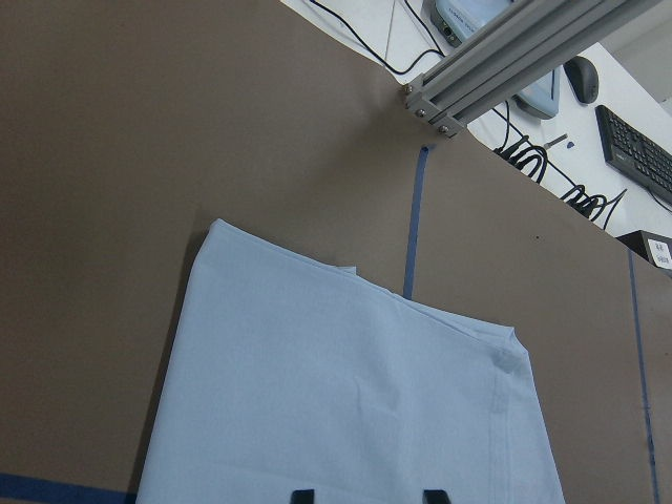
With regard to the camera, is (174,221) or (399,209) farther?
(399,209)

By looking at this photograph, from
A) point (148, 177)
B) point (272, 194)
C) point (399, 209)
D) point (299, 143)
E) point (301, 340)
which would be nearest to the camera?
point (148, 177)

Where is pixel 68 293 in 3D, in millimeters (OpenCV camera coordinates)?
(-148, 21, 269)

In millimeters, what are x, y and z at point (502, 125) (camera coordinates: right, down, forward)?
(262, -204, 771)

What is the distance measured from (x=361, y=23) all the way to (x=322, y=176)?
0.368 metres

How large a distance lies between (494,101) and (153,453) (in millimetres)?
401

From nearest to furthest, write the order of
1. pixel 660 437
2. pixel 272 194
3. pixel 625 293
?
pixel 272 194, pixel 660 437, pixel 625 293

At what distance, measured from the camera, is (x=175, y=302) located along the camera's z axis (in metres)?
0.302

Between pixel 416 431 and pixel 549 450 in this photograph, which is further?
pixel 549 450

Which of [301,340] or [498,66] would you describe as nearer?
[301,340]

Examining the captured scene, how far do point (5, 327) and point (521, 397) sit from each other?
0.417 m

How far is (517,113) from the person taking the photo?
2.666 ft

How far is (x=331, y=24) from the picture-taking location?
630mm

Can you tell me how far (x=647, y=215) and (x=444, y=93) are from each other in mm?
764

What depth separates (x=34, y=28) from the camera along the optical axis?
301 millimetres

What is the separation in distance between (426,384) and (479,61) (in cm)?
27.8

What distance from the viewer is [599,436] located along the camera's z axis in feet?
1.707

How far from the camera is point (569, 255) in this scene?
0.596 metres

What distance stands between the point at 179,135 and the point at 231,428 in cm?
19.7

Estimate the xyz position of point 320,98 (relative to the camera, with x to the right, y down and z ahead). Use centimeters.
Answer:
(-1.4, -13.7, 42.7)

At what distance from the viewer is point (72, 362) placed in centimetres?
26.1

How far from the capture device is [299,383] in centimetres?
33.4

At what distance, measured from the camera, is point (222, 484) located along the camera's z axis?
0.285 meters
